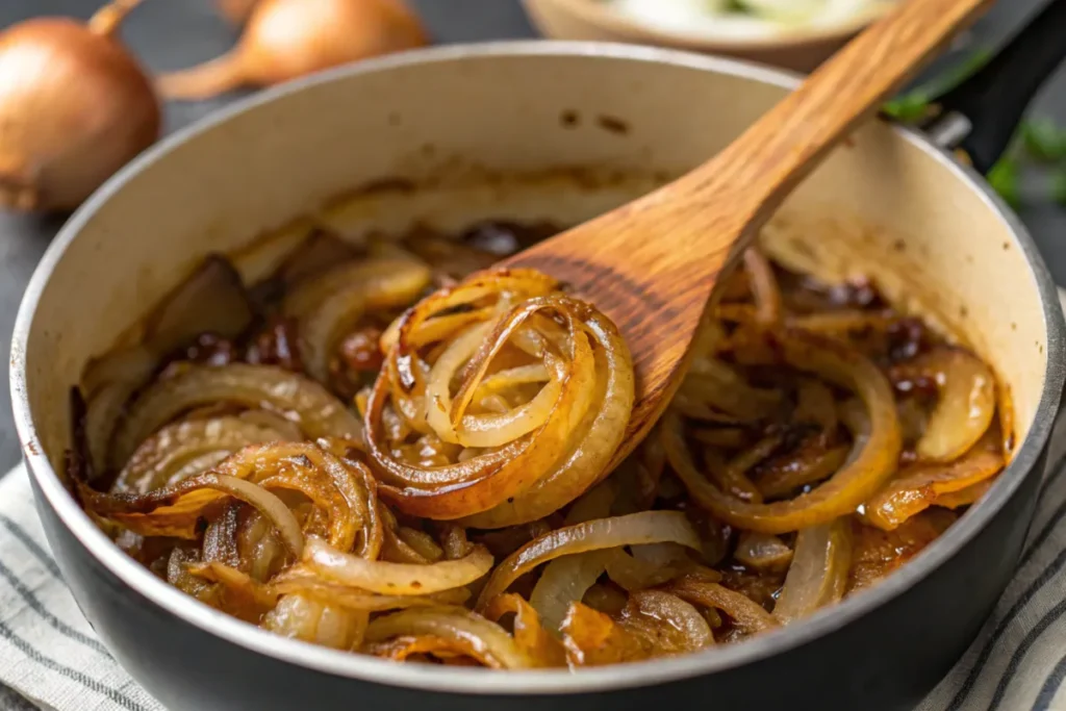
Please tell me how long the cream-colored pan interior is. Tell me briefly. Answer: Roughly 8.6 in.
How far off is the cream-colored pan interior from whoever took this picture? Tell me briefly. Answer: Approximately 17.6 in.
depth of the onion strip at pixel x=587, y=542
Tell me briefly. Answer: The onion strip at pixel x=587, y=542 sits about 12.7 in away.
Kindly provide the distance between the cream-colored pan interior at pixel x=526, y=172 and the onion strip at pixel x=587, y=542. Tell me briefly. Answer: Just about 5.9 in.
